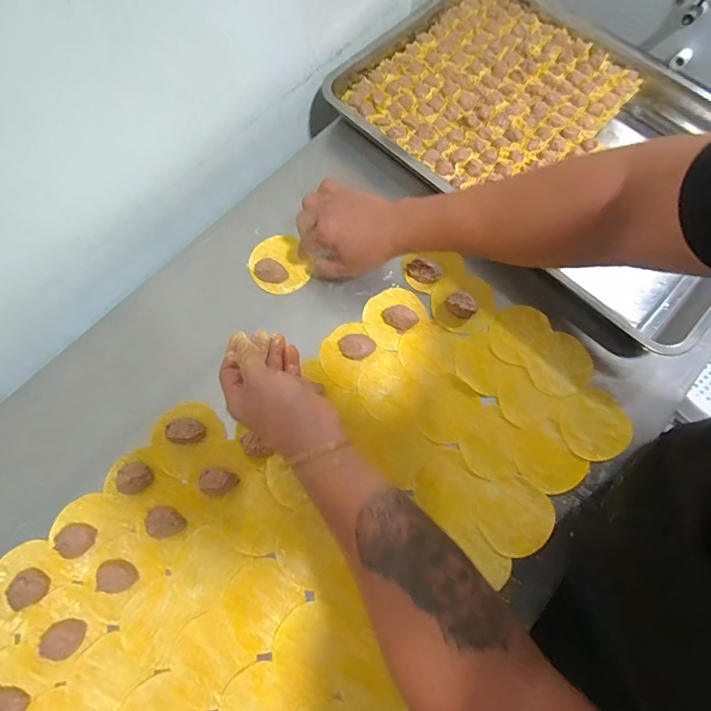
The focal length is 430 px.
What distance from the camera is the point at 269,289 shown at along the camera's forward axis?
0.57m

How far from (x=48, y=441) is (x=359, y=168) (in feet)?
2.01

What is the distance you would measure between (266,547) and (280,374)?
0.697 feet

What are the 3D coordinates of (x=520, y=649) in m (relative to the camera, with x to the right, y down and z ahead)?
(0.109, 0.195, 0.285)

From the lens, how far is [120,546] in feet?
1.53

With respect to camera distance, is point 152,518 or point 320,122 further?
point 320,122

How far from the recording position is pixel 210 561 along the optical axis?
46.4cm

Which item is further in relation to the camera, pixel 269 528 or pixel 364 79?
pixel 364 79

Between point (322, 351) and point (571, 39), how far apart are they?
62.2 centimetres

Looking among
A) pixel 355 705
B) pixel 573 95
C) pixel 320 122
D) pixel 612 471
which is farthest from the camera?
pixel 320 122

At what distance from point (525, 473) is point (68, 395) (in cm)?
66.9

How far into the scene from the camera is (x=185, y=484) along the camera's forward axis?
0.49 meters

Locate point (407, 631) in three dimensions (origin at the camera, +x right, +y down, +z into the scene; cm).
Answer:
(3.5, 18.5, 28.8)

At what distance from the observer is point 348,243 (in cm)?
47.8

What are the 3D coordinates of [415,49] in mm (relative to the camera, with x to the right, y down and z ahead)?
(92, -470, 660)

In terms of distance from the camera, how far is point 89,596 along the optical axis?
1.492ft

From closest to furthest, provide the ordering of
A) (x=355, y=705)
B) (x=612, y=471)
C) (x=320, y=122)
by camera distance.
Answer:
1. (x=355, y=705)
2. (x=612, y=471)
3. (x=320, y=122)

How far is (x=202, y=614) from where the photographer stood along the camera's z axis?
44.7cm

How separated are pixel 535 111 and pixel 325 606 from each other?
2.306ft

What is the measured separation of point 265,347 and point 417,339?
19.5 centimetres

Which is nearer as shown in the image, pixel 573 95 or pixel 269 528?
pixel 269 528

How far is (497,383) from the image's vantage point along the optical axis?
1.726ft

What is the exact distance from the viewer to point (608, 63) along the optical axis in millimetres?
651
